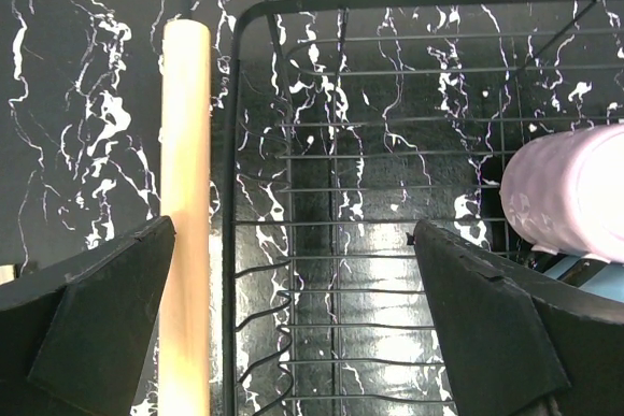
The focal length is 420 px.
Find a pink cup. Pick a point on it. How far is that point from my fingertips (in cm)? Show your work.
Where the fingertips would meet: pixel (295, 226), depth ≈ 14.9 cm
Pink cup: pixel (572, 184), depth ≈ 23.9 cm
Forward = object depth − fingertip depth = 23.9 − 14.9 = 9.0 cm
Right of the fingertips ≈ 15.9 cm
Down from the fingertips ≈ -1.2 cm
Straight-line distance = √(forward² + right² + down²) = √(9.0² + 15.9² + (-1.2)²) = 18.3 cm
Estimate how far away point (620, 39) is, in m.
0.358
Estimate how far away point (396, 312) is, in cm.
34.0
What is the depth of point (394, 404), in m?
0.332
